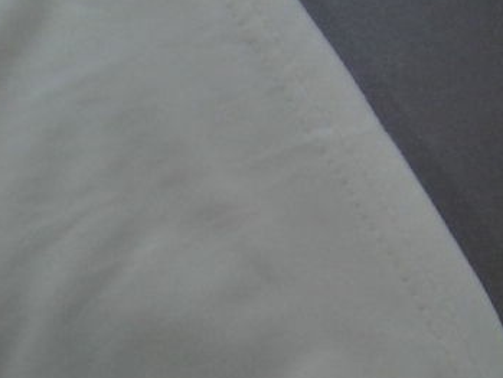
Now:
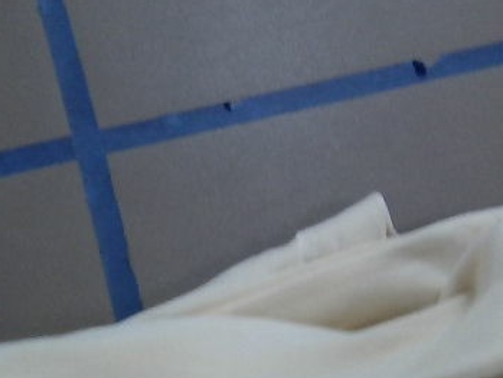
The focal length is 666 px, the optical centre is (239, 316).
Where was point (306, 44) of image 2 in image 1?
out of view
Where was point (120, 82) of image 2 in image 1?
out of view
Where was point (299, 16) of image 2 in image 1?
out of view
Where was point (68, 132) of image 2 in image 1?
out of view
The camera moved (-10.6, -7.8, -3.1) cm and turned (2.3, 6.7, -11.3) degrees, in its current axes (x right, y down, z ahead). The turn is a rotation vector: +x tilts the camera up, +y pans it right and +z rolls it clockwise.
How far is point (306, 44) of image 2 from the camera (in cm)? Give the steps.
Match in image 1: out of view, so can't triangulate
Estimated depth: about 25.4 cm
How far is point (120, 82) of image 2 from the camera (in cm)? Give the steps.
Match in image 1: out of view, so can't triangulate
Estimated depth: about 24.5 cm
